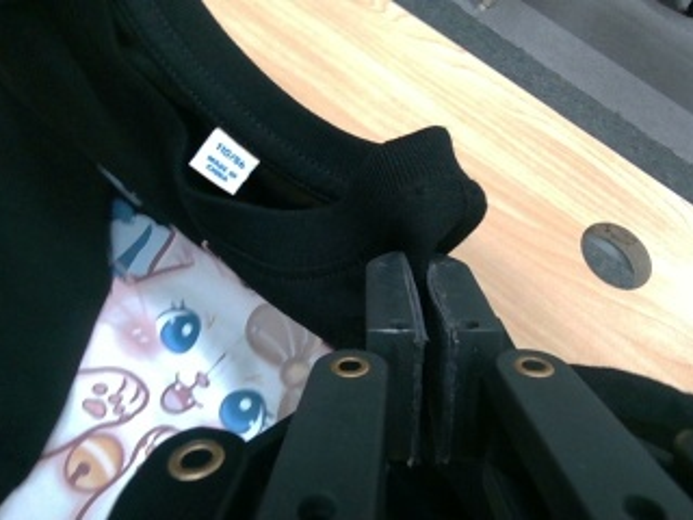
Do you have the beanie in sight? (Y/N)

N

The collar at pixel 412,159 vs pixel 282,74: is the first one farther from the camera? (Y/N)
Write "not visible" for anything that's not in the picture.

N

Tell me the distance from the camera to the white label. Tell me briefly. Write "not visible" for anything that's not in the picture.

It's about 12.4 centimeters away.

